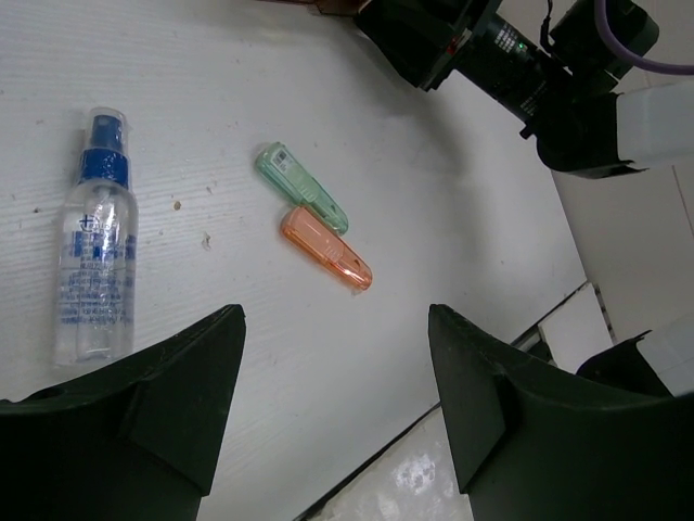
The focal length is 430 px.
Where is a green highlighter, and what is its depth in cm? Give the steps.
Position in the image: (275, 163)
Opposite edges: (264, 150), (341, 234)
Apparent size = √((341 − 264)² + (234 − 150)²) = 114 px
Physical size ≈ 8.4 cm
Depth = focal length × physical size / apparent size = 430 × 8.4 / 114 = 31.7 cm
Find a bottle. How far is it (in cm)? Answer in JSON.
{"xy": [94, 330], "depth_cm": 19.5}
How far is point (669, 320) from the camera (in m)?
0.59
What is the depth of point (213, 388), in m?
0.12
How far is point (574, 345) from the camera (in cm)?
55.2
